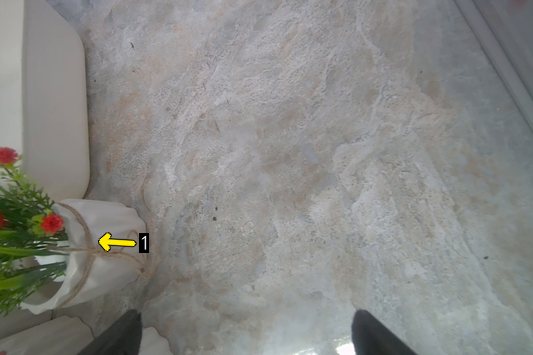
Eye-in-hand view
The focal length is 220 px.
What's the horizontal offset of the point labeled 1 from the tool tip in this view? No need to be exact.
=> 139 millimetres to the left
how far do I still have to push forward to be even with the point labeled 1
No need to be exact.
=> 102 millimetres
